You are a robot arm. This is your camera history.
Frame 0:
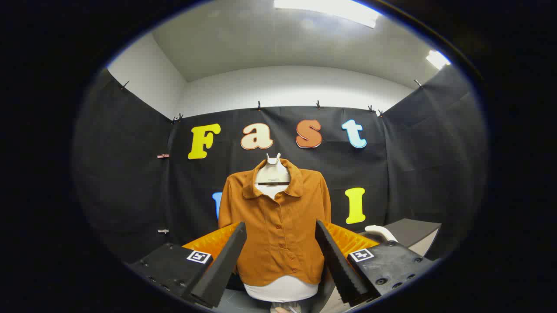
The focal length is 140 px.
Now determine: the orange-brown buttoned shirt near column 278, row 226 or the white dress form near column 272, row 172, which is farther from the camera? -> Measured from the camera, the farther of the orange-brown buttoned shirt near column 278, row 226 and the white dress form near column 272, row 172 is the white dress form.
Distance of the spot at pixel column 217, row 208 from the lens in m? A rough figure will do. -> The camera sees the spot at pixel column 217, row 208 at a depth of 0.9m.
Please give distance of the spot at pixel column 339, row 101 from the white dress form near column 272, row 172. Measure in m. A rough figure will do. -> Going straight from the spot at pixel column 339, row 101 to the white dress form near column 272, row 172 covers 1.7m.
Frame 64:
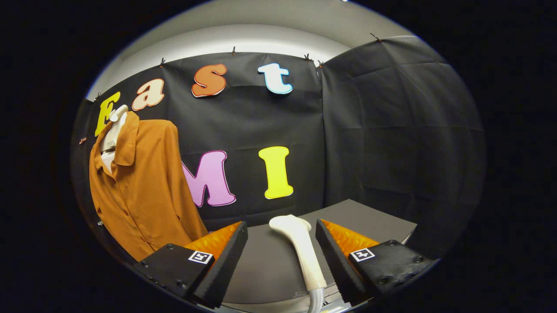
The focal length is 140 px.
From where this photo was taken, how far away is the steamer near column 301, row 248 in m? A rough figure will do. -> The estimated depth of the steamer near column 301, row 248 from the camera is 0.2m.
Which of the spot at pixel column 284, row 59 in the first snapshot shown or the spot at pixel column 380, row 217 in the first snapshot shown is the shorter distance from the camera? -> Between the spot at pixel column 380, row 217 in the first snapshot shown and the spot at pixel column 284, row 59 in the first snapshot shown, the nearer to the camera turns out to be the spot at pixel column 380, row 217 in the first snapshot shown.
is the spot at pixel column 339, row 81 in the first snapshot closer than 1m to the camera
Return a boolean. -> false
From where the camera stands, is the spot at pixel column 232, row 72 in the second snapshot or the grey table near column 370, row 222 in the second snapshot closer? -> In the depth comparison of the spot at pixel column 232, row 72 in the second snapshot and the grey table near column 370, row 222 in the second snapshot, the closer one is the grey table near column 370, row 222 in the second snapshot.
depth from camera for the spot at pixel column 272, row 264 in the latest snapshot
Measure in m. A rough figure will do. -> The distance between the lens and the spot at pixel column 272, row 264 in the latest snapshot is 0.2m.
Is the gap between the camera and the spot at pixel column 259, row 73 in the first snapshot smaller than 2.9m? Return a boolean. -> true
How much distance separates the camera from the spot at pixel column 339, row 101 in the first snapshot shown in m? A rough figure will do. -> The image puts the spot at pixel column 339, row 101 in the first snapshot shown at a depth of 1.7m.
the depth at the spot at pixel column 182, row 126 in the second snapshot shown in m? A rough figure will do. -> The distance from the camera to the spot at pixel column 182, row 126 in the second snapshot shown is 0.6m.
